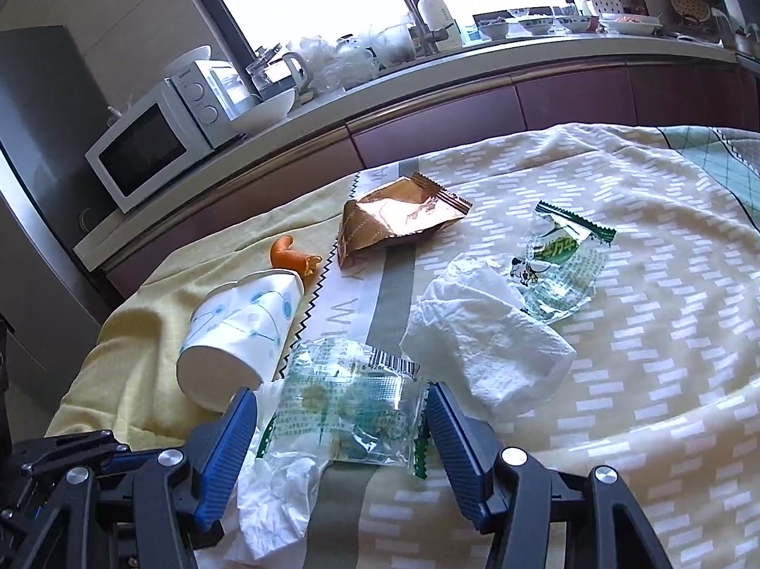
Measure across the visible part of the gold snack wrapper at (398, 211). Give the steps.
Physical span ≈ 9.6 cm
Edge pixels: (338, 233), (452, 193)
Span in the image = √((452 - 338)² + (233 - 193)²) = 121 px
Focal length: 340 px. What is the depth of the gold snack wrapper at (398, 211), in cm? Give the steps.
Depth = focal length × physical span / span in the image = 340 × 9.6 / 121 = 27.0 cm
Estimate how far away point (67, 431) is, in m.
0.261
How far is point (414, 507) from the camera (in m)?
0.105
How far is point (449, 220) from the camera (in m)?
0.221
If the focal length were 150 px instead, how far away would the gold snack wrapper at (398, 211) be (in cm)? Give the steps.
Depth = focal length × physical span / span in the image = 150 × 9.6 / 121 = 11.9 cm
